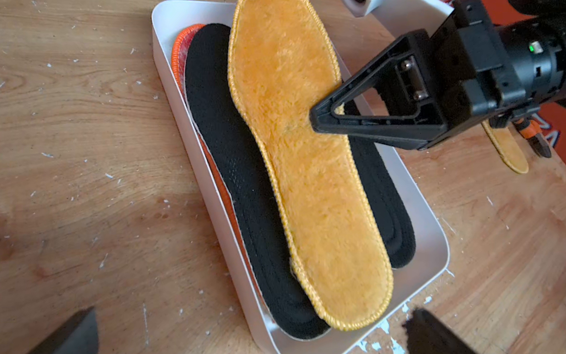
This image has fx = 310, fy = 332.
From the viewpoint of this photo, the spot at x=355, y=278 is 21 cm away.
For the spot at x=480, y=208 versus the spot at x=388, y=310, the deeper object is the spot at x=480, y=208.
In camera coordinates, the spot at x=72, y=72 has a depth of 21 cm.
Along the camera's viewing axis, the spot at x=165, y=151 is 23 cm out.
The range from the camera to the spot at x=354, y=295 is 21 cm.
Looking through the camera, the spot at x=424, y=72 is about 21 cm away.
